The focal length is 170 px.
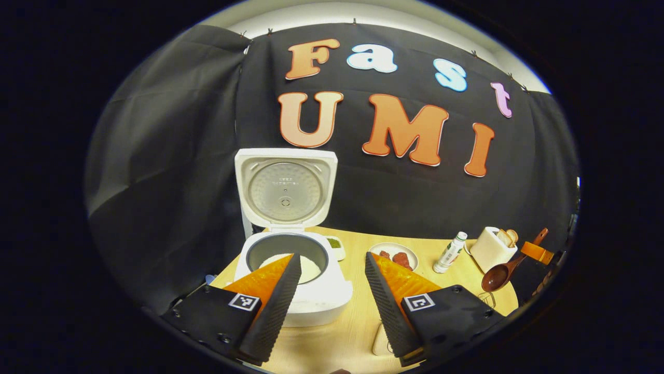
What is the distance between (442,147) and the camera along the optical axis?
0.58 metres

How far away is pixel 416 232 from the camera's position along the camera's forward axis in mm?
746

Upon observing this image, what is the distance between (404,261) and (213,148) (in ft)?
3.44

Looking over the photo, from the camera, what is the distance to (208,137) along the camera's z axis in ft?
2.05

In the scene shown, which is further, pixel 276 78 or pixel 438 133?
pixel 276 78

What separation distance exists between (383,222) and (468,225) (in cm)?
50.7

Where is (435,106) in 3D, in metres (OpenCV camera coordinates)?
(0.444, -0.409, 0.523)

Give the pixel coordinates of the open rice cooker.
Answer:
(320, 294)

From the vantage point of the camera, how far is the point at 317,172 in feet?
1.28

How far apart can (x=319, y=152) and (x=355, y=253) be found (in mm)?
459

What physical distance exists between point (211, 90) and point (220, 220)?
825 millimetres

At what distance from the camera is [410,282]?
87 millimetres

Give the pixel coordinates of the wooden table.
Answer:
(358, 322)

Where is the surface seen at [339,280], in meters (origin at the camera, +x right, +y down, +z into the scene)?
(0.014, 0.208, 0.289)

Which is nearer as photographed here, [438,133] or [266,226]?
[266,226]

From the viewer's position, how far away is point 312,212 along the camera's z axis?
46.7 cm

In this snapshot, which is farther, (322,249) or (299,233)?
(299,233)

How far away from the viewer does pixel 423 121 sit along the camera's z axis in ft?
1.86

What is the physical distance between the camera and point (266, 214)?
0.45 m
